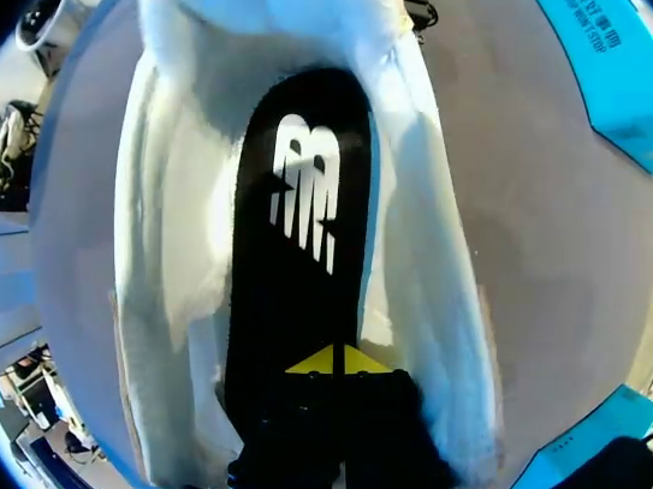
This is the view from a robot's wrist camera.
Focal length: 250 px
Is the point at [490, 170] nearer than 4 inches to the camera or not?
no

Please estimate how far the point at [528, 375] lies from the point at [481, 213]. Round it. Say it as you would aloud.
six inches

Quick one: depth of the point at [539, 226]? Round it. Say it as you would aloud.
five inches

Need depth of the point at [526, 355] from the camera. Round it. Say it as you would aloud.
six inches

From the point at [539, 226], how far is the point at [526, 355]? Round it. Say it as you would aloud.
four inches

